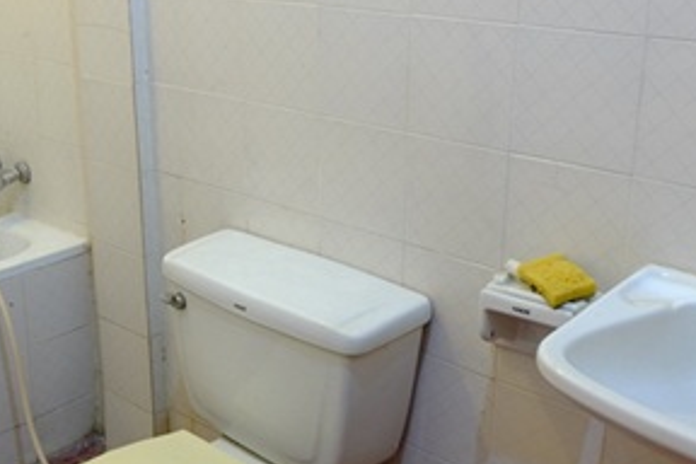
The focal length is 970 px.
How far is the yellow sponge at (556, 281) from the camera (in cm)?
147.1
